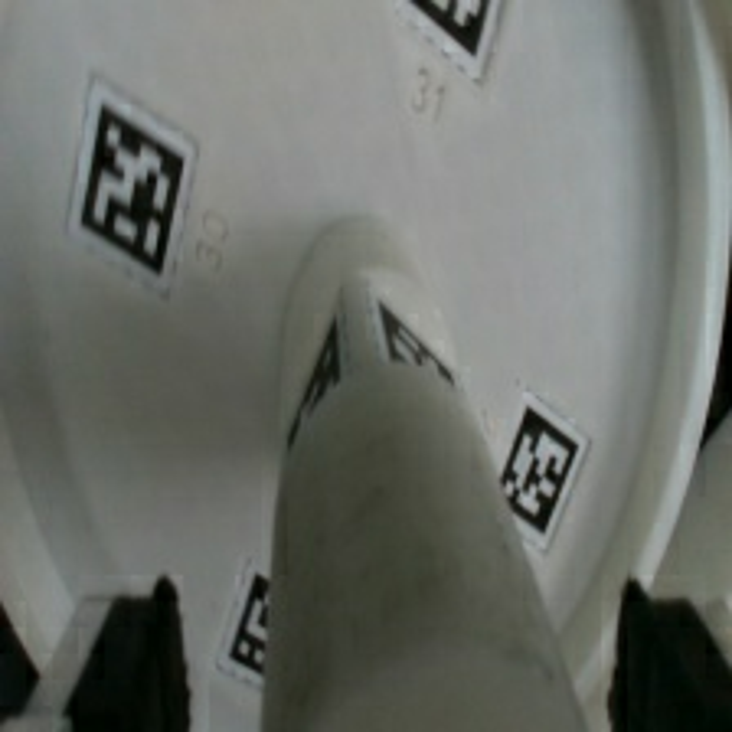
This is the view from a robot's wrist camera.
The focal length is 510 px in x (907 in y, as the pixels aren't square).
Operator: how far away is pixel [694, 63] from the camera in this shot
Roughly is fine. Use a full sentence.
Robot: The z-distance from the camera to pixel [694, 63] is 132 millimetres.
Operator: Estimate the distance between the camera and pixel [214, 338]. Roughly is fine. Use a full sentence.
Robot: Along the camera's viewing axis, pixel [214, 338] is 142 millimetres out.
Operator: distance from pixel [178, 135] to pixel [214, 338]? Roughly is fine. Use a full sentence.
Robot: The Euclidean distance from pixel [178, 135] to pixel [214, 338] measures 31 millimetres.
